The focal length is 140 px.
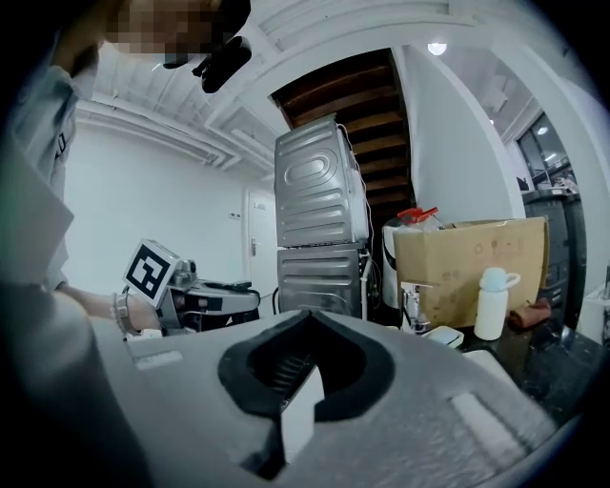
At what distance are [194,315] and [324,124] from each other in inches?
42.45

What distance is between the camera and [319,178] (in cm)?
78.1

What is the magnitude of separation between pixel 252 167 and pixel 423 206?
287.2 cm

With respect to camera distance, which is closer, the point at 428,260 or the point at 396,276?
the point at 428,260

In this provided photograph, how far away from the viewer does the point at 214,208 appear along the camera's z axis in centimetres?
187.0

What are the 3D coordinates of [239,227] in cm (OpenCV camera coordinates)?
(-113.4, -19.7, 223.9)

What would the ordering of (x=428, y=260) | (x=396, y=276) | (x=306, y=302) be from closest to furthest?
(x=428, y=260), (x=306, y=302), (x=396, y=276)

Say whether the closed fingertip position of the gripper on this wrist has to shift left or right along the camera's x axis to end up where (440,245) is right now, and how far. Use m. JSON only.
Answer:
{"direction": "right", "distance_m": 0.369}

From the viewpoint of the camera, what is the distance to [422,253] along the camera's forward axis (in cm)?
34.8

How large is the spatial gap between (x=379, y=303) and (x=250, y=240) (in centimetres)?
214.6

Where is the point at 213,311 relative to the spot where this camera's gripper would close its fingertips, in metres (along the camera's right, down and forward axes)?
(-0.125, 0.046, 0.059)

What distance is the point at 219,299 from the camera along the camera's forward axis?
0.558 feet

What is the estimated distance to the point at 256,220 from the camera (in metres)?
2.573

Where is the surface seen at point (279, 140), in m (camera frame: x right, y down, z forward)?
(-0.210, -0.722, 0.924)

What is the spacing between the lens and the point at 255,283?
7.996 feet

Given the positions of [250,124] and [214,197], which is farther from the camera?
[214,197]

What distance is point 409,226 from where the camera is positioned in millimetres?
587

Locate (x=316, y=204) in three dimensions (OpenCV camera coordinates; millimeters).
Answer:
(47, -193, 785)

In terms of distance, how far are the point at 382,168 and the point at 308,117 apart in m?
1.068

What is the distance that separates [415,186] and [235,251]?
9.798 ft

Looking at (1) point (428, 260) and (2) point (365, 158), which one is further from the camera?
(2) point (365, 158)

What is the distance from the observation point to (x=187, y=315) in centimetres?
15.9

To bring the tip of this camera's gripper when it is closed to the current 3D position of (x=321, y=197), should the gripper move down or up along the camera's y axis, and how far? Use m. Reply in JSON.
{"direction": "up", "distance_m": 0.282}

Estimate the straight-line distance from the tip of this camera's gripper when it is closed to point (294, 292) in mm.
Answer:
780

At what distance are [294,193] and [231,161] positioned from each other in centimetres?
167.7

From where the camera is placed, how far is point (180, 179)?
1.408 metres

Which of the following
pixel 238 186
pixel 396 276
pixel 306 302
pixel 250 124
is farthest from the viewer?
pixel 238 186
